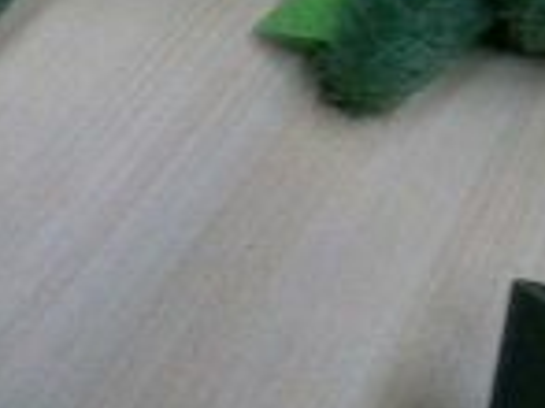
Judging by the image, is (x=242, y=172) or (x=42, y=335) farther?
(x=242, y=172)

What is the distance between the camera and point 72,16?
13.8cm

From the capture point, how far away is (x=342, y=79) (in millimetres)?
131

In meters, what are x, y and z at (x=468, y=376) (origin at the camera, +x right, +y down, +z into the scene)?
(0.026, 0.024, 0.114)

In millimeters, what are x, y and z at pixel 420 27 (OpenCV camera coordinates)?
(21, -26, 130)

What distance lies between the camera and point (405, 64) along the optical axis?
5.12 inches

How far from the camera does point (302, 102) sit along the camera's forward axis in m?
0.14

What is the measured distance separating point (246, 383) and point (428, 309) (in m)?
0.03

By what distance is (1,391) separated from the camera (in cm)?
10.1

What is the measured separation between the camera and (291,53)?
141 mm

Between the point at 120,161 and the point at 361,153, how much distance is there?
0.04m

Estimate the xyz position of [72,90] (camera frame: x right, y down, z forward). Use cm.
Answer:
(-3.3, -1.8, 12.9)

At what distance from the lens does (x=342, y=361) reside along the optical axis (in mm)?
112

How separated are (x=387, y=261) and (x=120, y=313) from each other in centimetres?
4.0

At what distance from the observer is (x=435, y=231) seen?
12.6 centimetres

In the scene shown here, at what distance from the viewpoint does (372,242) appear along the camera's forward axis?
12.3 centimetres

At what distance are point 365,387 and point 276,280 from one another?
0.02 metres

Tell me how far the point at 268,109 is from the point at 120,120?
0.079 ft

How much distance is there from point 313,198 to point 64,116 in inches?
1.61

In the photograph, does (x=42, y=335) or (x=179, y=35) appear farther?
(x=179, y=35)
